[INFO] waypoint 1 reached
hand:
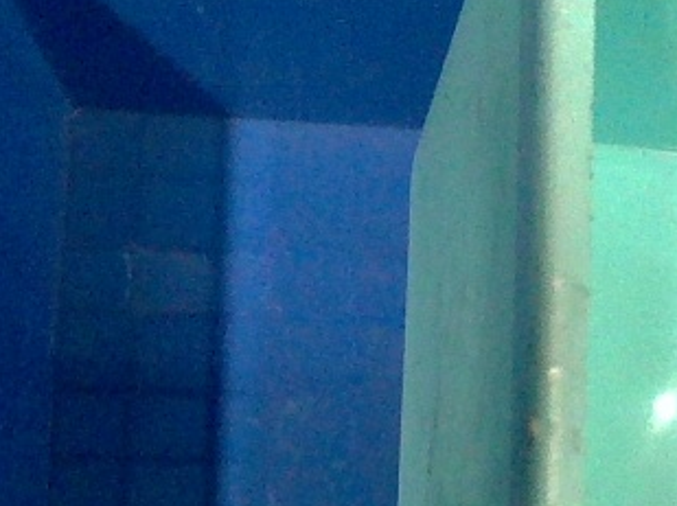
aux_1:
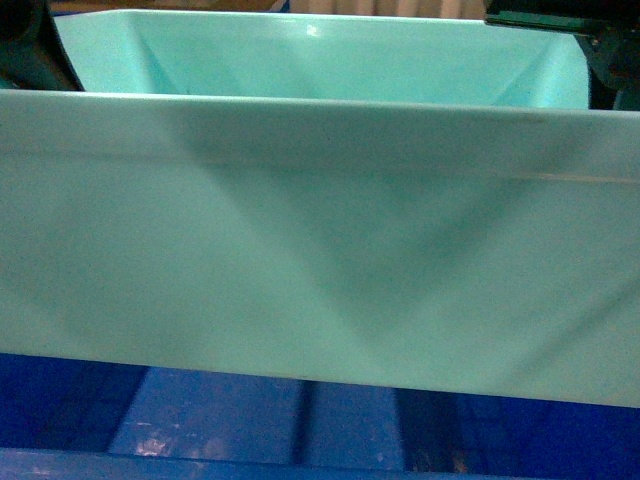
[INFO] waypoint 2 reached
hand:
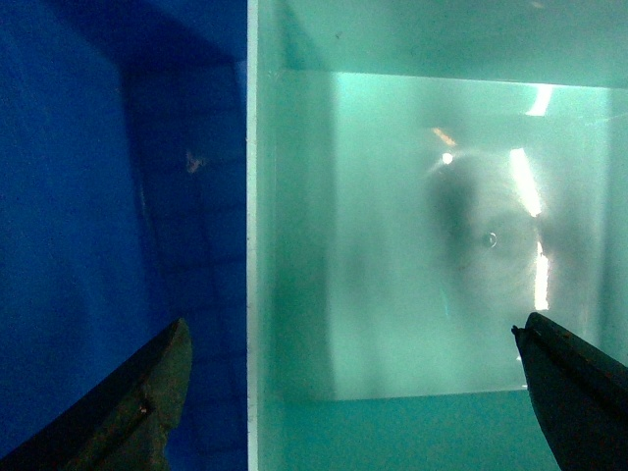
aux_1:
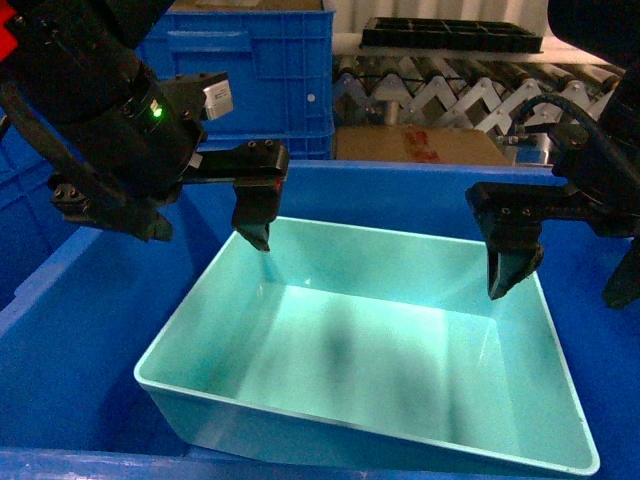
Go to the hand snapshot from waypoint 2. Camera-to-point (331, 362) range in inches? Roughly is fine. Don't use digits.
eleven inches
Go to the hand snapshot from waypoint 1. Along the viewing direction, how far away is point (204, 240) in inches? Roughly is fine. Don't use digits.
fifteen inches
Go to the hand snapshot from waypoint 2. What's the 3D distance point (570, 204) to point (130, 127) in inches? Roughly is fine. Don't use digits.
twelve inches
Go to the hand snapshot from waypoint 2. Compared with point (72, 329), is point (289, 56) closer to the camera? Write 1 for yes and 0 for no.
0
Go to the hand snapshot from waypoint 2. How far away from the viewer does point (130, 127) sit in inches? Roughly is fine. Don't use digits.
ten inches
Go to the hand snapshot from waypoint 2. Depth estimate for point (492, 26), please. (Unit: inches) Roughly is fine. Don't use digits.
seven inches
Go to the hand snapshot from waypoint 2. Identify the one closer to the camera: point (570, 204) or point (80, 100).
point (80, 100)
